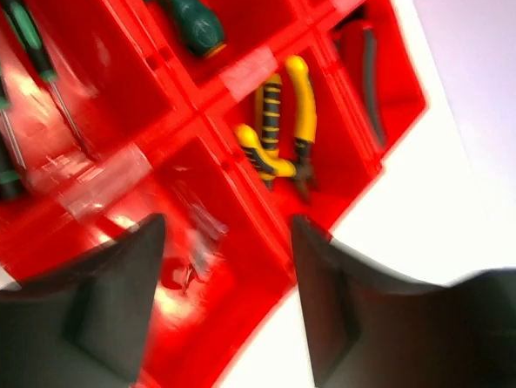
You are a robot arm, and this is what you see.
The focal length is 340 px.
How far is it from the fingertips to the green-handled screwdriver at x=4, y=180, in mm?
130 mm
